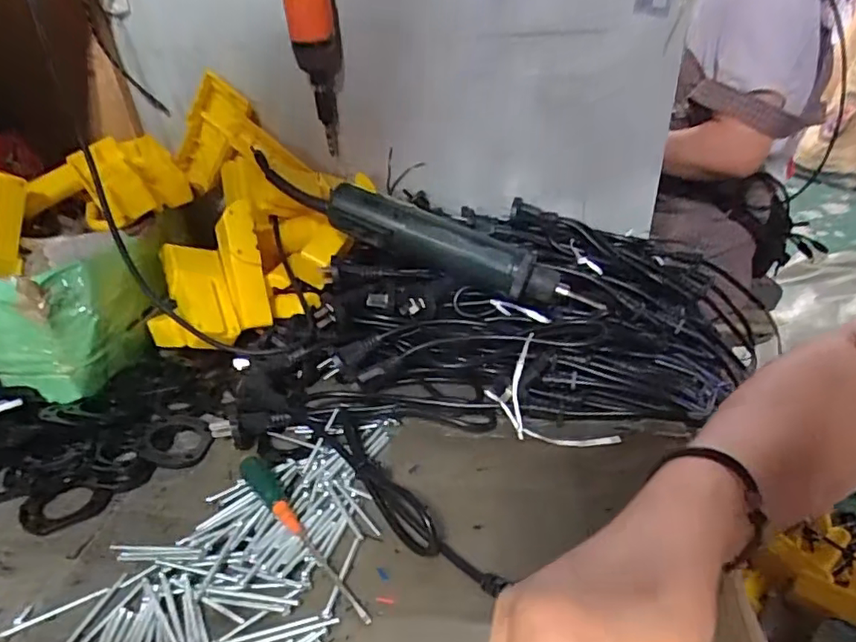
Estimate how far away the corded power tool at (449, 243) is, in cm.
51.2
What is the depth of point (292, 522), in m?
0.354
